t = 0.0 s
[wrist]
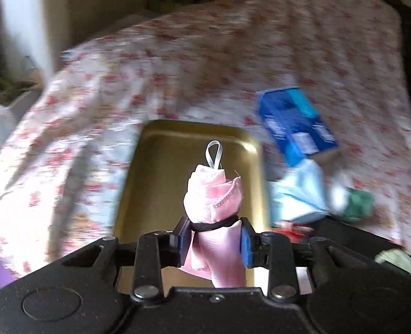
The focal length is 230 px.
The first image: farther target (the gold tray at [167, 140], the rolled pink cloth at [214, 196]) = gold tray
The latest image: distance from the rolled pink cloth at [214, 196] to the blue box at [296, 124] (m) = 0.29
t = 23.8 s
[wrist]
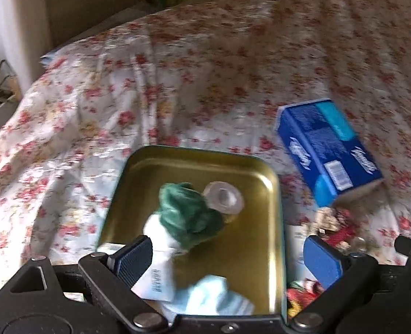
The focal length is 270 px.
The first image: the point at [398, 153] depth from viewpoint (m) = 0.45
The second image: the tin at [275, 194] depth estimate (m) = 0.34
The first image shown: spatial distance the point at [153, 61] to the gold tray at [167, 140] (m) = 0.16
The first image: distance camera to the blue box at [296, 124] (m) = 0.37
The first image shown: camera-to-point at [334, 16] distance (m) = 0.69
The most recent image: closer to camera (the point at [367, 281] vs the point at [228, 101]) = point at [367, 281]
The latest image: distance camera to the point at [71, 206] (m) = 0.33
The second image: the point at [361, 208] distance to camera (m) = 0.35
